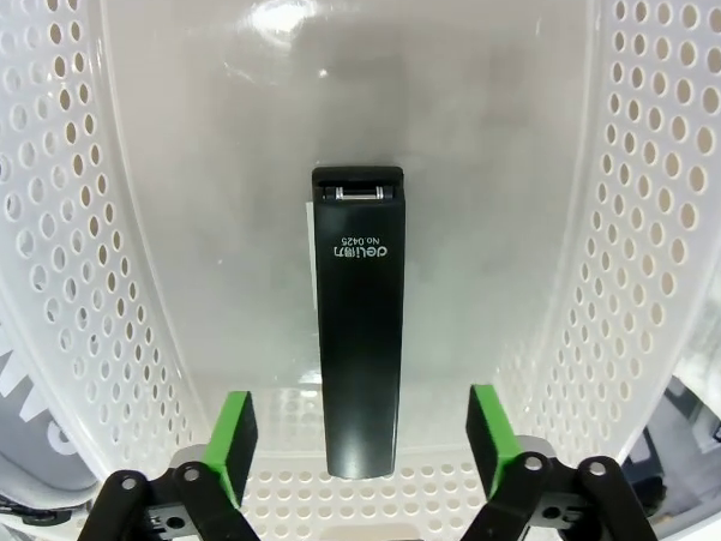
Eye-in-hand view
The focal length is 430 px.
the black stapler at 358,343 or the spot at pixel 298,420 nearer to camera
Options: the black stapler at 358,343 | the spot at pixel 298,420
the black stapler at 358,343
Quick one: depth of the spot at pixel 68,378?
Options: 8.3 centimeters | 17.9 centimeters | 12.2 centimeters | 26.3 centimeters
12.2 centimeters
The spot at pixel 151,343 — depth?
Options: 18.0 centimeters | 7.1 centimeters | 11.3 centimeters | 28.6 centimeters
18.0 centimeters
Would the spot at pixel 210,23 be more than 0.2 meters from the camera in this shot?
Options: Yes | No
No
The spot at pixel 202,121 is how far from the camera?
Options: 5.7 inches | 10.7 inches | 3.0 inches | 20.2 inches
5.7 inches
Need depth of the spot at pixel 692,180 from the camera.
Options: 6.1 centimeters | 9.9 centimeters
9.9 centimeters
